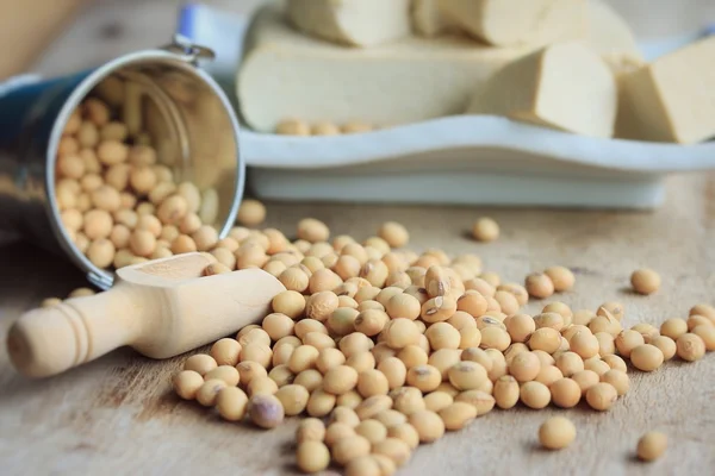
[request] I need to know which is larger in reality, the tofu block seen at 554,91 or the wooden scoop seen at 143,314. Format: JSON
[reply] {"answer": "wooden scoop"}
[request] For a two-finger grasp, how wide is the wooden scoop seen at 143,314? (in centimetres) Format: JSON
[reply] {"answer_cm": 2.4}
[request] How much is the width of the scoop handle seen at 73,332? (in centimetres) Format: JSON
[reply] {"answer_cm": 1.6}
